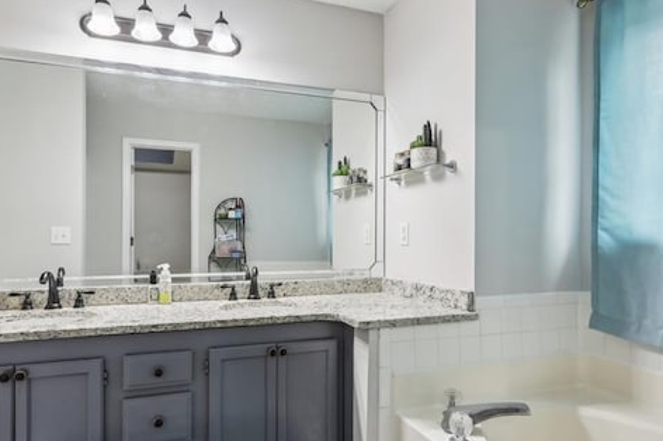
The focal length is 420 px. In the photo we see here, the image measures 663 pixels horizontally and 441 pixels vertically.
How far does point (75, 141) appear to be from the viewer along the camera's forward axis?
1952mm

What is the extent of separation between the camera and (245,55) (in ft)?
7.56

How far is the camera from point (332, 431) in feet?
6.19

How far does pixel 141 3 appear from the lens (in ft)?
6.84

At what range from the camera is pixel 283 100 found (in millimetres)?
2411

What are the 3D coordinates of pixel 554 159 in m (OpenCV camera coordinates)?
(1.04, -0.29, 2.09)

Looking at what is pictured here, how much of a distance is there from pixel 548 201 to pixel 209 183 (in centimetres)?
168

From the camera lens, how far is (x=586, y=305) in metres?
2.10

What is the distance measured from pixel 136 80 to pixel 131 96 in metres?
0.08

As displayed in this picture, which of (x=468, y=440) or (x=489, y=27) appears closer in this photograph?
(x=468, y=440)

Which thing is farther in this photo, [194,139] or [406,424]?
[194,139]

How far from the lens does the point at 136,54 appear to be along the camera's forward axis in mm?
2081

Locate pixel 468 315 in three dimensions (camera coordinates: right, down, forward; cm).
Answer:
(58, 41, 187)

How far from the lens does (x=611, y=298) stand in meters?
1.93

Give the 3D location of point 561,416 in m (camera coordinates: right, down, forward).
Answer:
(0.94, 0.81, 1.81)

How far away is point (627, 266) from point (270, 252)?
1661mm

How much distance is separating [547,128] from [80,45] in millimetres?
2259

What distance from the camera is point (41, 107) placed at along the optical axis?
189 centimetres

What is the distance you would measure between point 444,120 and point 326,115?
72 centimetres

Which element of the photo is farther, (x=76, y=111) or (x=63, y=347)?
(x=76, y=111)

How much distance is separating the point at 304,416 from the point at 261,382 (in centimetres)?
25
